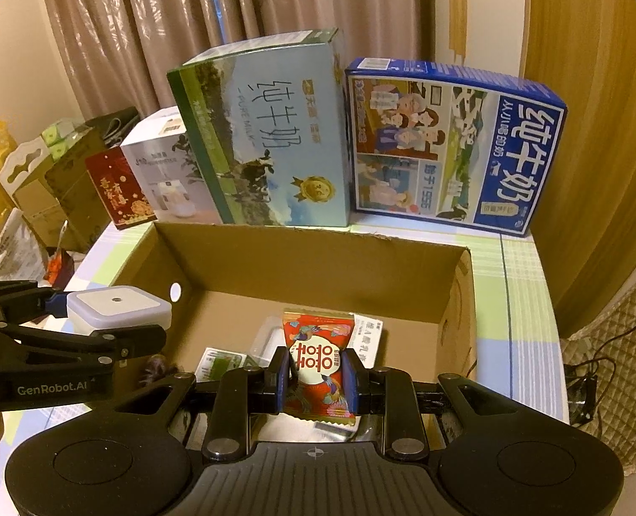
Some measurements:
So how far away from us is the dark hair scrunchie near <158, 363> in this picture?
308 mm
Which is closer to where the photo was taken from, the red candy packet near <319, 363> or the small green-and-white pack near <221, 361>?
The red candy packet
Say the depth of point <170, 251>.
352 mm
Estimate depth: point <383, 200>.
451 mm
